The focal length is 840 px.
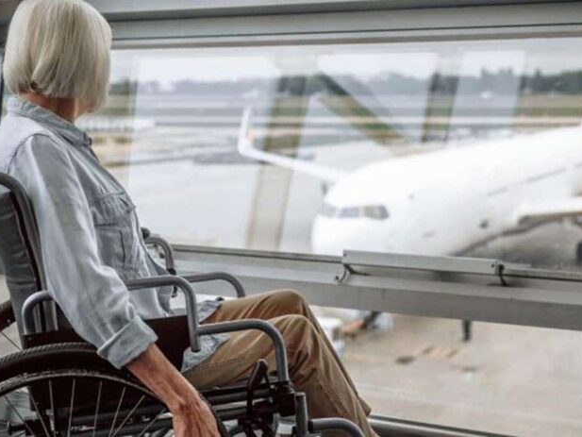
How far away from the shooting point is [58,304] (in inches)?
58.0

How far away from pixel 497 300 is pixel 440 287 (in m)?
0.16

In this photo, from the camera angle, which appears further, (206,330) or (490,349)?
(490,349)

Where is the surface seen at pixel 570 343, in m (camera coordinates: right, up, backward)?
(1.12, -0.50, -3.40)

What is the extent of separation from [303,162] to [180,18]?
4.99ft

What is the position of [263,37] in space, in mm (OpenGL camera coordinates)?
(-83, 546, -2542)

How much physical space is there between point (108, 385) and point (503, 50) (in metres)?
1.67

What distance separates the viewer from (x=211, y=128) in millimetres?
3378

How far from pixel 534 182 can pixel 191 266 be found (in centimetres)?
154

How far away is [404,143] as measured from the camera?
387 centimetres

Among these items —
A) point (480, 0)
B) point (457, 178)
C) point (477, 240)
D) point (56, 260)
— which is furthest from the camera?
point (457, 178)

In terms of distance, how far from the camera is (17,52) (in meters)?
1.62

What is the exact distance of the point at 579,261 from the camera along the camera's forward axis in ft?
8.79

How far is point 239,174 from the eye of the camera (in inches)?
137

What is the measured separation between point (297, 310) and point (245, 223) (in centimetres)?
166

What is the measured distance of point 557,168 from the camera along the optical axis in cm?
335

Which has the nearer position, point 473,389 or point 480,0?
point 480,0

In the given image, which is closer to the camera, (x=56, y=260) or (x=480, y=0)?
(x=56, y=260)

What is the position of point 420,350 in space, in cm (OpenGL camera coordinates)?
(63, -64, -409)

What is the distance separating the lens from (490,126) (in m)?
3.71

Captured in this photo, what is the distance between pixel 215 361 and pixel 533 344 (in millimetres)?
2139

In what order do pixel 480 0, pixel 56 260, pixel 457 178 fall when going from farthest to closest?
pixel 457 178 → pixel 480 0 → pixel 56 260

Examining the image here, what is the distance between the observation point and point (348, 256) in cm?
246
